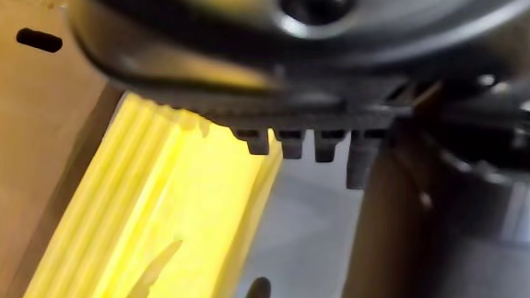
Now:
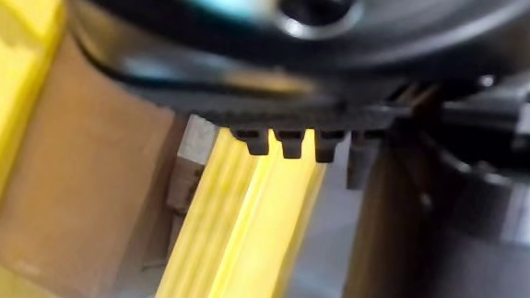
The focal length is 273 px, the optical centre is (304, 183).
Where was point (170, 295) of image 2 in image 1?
[52, 272]
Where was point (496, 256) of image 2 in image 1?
on the gripper
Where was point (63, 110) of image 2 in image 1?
out of view
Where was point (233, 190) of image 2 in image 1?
[140, 135]
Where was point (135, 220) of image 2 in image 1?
[42, 217]
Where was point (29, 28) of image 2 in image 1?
out of view
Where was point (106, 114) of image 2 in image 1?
[16, 95]
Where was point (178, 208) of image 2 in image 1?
hidden
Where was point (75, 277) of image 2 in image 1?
out of view
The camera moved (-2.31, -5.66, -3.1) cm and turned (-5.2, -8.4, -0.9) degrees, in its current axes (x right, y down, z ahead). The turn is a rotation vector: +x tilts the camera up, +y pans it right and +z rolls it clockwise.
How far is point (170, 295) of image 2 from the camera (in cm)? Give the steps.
Match in image 1: (52, 272)
Lens distortion: small
Without the rotation = (52, 272) rotated by (5.2, 8.4, 0.9) degrees = (121, 234)
Disparity in y = 234 - 295 = -61 px
Pixels from centre = 234 - 183 = 51 px
Depth = (focal length * move down - pixels from centre * move ahead) / disparity = (273 * (-5.66) - 51 * (-3.1)) / (-61) = (-1545.18 - (-158.1)) / (-61) = -1387.08 / (-61) = 22.7 cm
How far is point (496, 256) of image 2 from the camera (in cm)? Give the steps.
Match in image 1: it moves with the camera, so can't triangulate
Estimated depth ≈ 4.2 cm
